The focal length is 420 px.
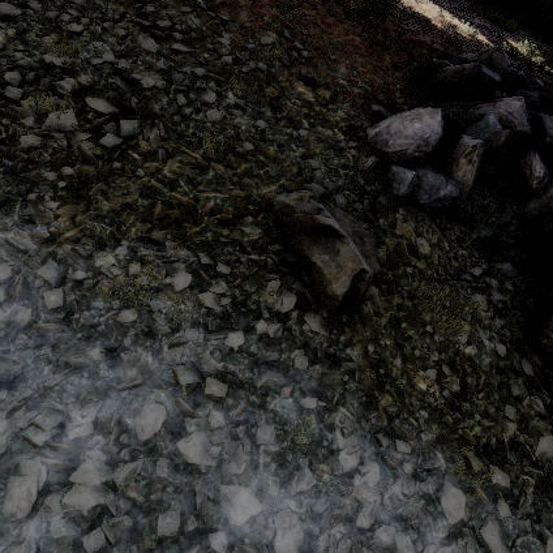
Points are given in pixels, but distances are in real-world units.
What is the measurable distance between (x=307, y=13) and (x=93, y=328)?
18.3 ft

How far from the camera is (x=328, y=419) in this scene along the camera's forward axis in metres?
3.30

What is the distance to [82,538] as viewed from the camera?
259 centimetres

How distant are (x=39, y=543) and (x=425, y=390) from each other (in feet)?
9.72

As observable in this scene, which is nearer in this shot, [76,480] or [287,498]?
[76,480]

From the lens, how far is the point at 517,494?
3255mm

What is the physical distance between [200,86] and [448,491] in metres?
4.87

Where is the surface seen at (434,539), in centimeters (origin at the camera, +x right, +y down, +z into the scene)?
(121, 201, 295)

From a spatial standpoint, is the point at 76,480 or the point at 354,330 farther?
the point at 354,330

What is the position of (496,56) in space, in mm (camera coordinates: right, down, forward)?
(3393, -3365, 6159)

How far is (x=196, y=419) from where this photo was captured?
3113mm

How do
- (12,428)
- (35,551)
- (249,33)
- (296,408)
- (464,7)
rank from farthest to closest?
(464,7), (249,33), (296,408), (12,428), (35,551)

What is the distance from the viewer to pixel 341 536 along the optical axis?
9.28 feet

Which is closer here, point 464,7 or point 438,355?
point 438,355

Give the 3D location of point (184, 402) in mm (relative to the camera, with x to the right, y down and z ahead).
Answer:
(-639, 914, 3085)

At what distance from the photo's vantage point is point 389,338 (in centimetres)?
383

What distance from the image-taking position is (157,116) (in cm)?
466

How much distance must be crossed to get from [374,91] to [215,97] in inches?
89.2

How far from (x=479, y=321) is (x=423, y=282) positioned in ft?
2.58

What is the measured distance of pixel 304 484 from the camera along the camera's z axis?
296cm

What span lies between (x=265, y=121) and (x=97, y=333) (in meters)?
3.03

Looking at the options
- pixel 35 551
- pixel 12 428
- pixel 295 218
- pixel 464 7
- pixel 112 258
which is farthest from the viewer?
pixel 464 7

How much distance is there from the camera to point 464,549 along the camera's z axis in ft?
9.67
